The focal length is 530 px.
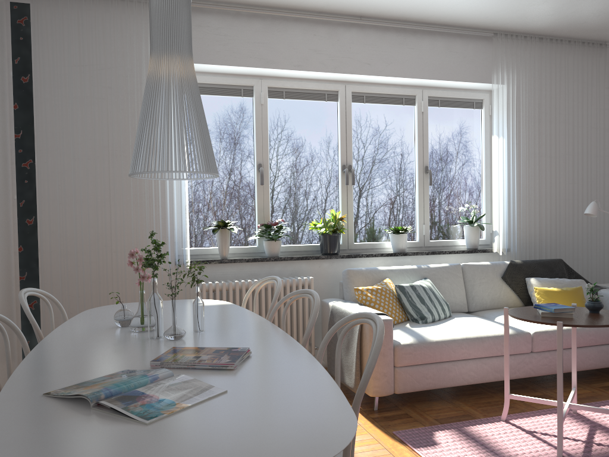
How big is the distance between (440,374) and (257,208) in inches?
78.3

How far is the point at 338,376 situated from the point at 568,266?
3728 mm

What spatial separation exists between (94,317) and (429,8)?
135 inches

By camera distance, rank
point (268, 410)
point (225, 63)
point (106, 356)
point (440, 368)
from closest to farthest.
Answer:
point (268, 410)
point (106, 356)
point (440, 368)
point (225, 63)

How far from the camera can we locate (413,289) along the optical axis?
3912mm

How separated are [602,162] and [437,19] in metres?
2.19

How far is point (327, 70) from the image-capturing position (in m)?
4.36

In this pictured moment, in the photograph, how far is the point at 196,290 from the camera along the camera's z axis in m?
2.15

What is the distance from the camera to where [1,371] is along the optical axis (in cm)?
331

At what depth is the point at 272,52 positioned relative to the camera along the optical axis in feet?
13.9

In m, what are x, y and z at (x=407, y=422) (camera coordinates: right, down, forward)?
(0.62, 1.11, 3.17)

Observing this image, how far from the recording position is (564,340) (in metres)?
3.71

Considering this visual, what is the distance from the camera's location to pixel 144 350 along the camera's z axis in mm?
1851

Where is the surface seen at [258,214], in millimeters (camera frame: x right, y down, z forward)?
(-388, -195, 4440)

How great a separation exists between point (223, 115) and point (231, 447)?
3.67 metres

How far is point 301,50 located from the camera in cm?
429

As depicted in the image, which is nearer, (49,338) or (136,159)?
(136,159)

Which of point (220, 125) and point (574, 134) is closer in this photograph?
point (220, 125)

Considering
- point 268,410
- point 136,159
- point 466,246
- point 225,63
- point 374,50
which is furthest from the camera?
point 466,246

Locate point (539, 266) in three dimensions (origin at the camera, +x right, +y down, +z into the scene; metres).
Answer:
(2.05, 0.25, 4.60)

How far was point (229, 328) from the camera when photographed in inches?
87.1

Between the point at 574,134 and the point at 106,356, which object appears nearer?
the point at 106,356

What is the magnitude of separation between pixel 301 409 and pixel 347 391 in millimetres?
2645
